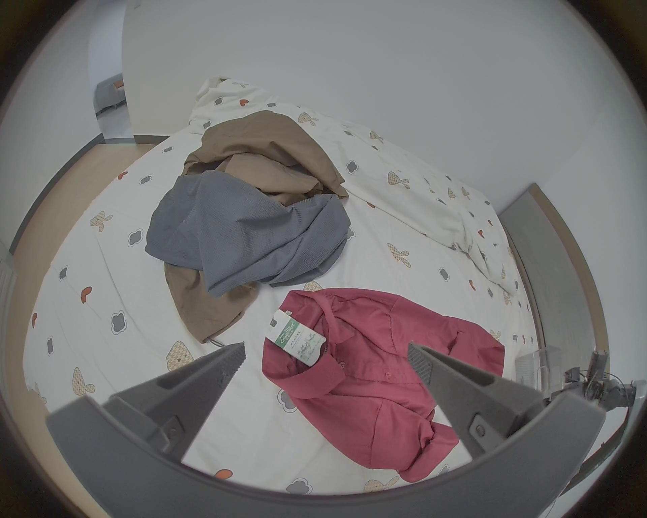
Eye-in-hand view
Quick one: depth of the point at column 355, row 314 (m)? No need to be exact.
0.31
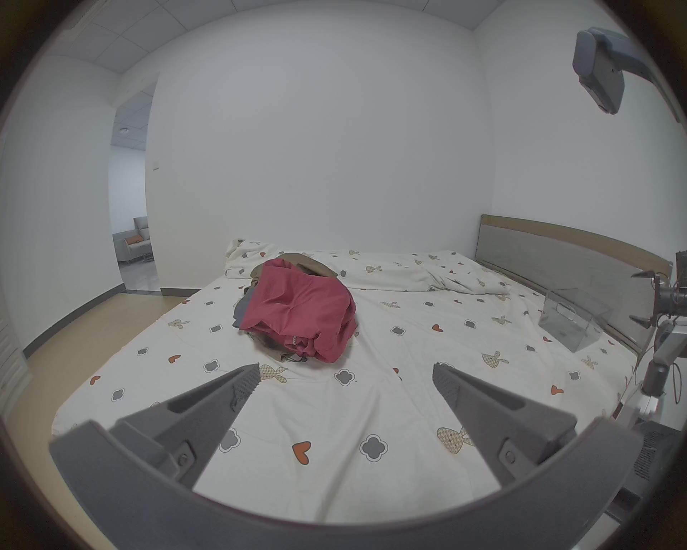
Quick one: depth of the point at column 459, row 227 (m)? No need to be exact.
1.39
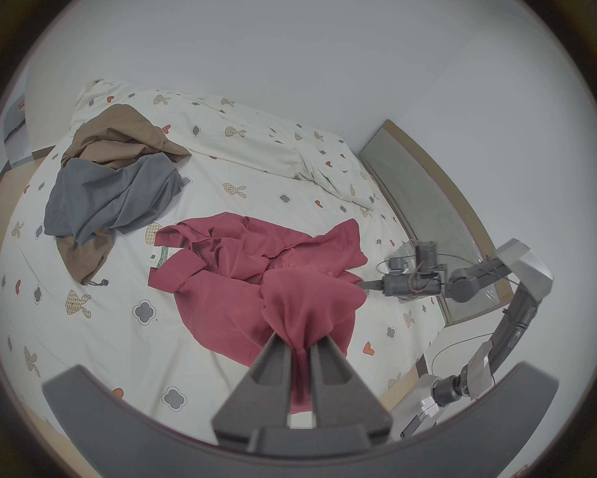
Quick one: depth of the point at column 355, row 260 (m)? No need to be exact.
0.51
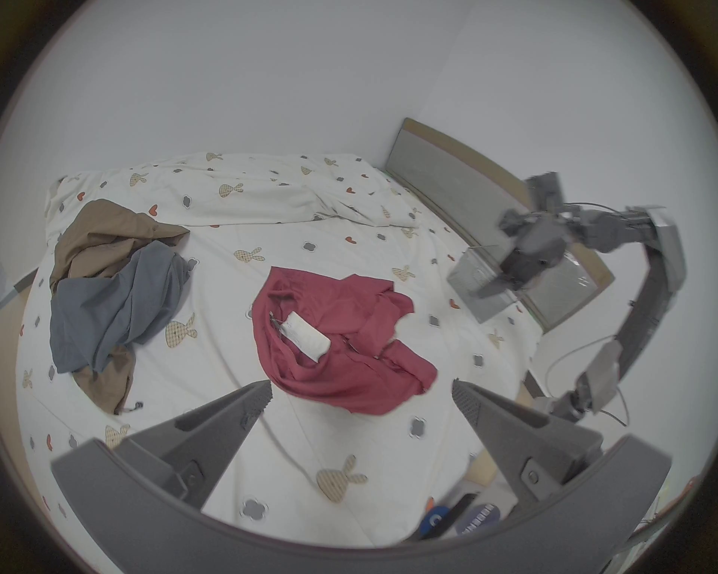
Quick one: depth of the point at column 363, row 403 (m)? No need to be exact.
0.28
